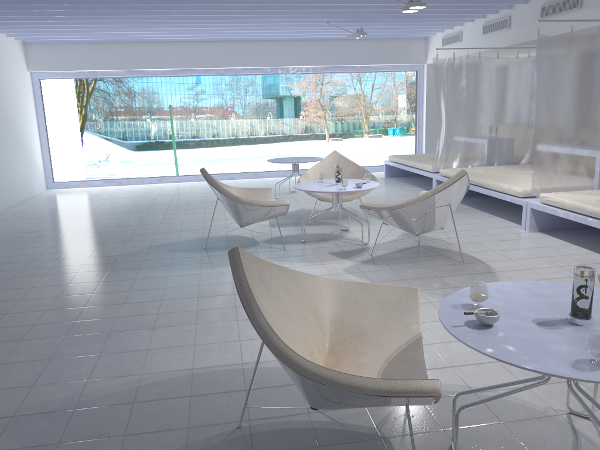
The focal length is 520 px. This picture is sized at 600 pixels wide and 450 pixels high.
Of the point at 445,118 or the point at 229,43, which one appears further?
the point at 229,43

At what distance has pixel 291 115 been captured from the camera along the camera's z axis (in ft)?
37.0

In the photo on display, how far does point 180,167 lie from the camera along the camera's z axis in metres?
11.1

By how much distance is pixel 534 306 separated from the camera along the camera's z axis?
1.87 m

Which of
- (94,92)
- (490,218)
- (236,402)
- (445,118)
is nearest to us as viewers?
(236,402)

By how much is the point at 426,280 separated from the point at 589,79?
9.16 feet

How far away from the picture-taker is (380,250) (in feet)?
15.2

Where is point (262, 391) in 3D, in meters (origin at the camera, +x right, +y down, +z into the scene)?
(-0.17, 0.76, 2.38)

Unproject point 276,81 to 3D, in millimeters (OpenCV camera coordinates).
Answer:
(-505, -3063, 11065)

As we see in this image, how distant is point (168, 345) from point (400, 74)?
9917mm

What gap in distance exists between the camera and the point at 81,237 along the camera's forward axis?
5.52 metres

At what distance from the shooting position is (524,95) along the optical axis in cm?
719

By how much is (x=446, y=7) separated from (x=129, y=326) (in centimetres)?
577

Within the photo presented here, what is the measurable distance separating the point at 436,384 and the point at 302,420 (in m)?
0.82

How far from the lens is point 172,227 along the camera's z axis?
5857 mm

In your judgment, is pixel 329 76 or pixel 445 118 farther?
pixel 329 76

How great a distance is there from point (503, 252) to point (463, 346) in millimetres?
1945

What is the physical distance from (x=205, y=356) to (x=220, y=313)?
59 cm

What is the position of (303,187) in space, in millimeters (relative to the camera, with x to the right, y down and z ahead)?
(36, -348, 4854)

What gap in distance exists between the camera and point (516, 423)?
2076 mm

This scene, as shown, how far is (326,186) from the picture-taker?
192 inches

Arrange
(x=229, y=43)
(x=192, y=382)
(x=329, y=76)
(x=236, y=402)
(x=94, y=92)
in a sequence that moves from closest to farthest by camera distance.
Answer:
1. (x=236, y=402)
2. (x=192, y=382)
3. (x=229, y=43)
4. (x=94, y=92)
5. (x=329, y=76)
